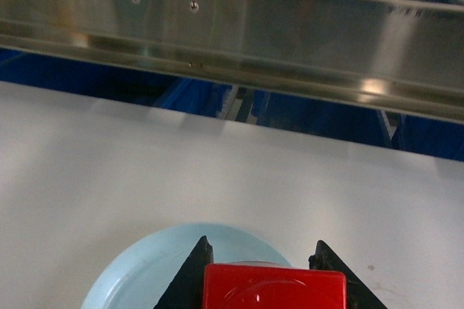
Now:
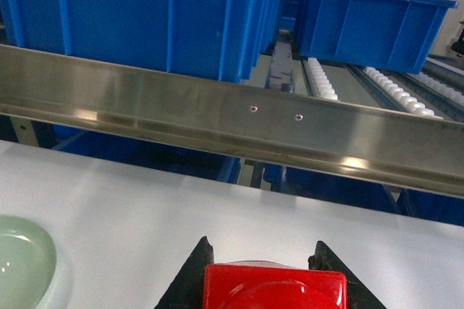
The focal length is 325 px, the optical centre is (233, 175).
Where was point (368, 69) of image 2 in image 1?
out of view
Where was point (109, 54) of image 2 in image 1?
out of view
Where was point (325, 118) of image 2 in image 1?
[224, 3]
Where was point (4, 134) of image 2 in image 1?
out of view
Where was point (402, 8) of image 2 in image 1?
out of view
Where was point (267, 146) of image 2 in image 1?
[164, 51]
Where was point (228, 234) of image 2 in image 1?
[125, 165]
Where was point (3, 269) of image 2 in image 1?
out of view
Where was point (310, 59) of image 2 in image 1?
out of view
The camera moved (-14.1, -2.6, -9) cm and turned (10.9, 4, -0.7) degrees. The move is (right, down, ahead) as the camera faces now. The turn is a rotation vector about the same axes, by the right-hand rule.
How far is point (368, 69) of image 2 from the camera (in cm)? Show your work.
Match in image 1: out of view, so can't triangulate
Depth by eye ~ 82.6 cm
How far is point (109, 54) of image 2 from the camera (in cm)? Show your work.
Match in image 1: out of view, so can't triangulate
Depth by eye ~ 40.4 cm
